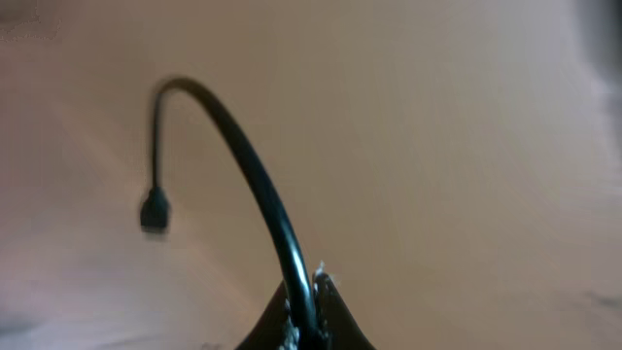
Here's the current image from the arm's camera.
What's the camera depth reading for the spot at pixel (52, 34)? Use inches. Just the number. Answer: 21.4
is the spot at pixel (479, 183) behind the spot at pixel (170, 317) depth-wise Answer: nope
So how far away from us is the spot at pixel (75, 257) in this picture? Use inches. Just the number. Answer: 20.1
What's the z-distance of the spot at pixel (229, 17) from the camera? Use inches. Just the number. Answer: 18.2
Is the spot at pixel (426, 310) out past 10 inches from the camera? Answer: yep
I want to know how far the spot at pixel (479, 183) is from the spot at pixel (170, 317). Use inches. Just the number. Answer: 24.0
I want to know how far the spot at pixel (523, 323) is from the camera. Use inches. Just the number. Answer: 24.3
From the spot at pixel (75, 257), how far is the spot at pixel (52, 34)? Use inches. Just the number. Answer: 15.2
